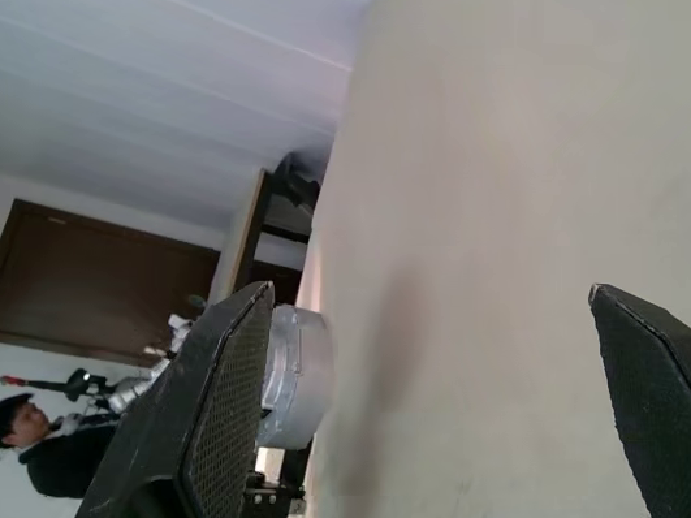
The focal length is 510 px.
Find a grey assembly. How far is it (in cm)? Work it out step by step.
Position in the image: (296, 375)
Endpoints: (288, 450), (308, 310)
Size in pixels = √((308 - 288)² + (450 - 310)²) = 141 px
True size ≈ 8.7 cm
Distance from the camera = focal length × true size / size in pixels = 510 × 8.7 / 141 = 31.5 cm
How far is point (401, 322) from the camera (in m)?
0.380
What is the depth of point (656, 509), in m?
0.078
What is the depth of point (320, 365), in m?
0.316
